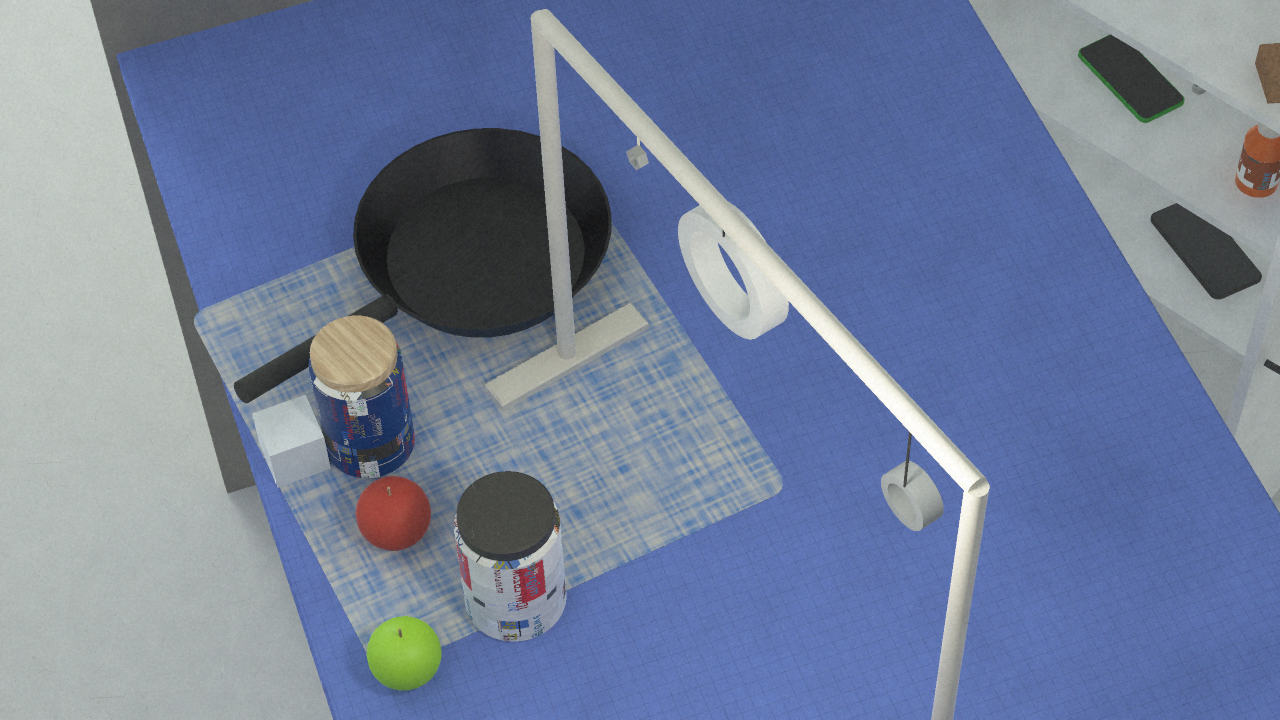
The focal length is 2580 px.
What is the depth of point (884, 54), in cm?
256.8
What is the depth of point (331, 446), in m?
2.26
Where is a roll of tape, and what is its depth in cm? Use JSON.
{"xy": [912, 497], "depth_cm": 183.2}
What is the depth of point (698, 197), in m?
1.88
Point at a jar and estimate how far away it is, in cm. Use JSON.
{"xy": [361, 396], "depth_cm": 217.9}
